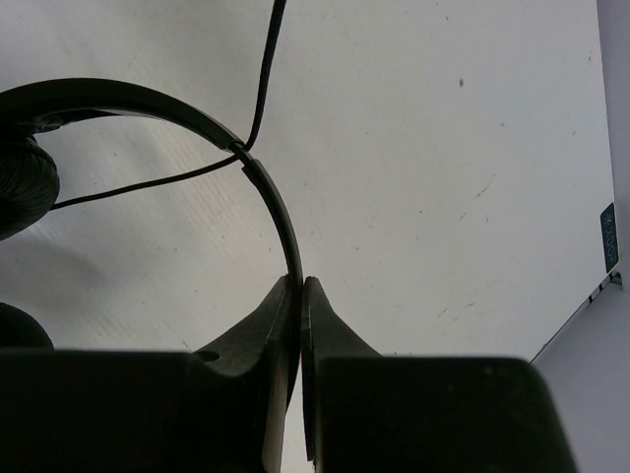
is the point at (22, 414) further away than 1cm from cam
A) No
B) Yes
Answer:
B
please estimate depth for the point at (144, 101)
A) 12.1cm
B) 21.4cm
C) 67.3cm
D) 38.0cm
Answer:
A
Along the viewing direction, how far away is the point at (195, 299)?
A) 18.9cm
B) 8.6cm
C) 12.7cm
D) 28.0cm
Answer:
D
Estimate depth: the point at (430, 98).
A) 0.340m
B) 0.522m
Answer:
A
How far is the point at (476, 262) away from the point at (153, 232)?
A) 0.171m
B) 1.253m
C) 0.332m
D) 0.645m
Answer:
C
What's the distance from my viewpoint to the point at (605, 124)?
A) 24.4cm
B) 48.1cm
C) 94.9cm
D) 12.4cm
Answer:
B
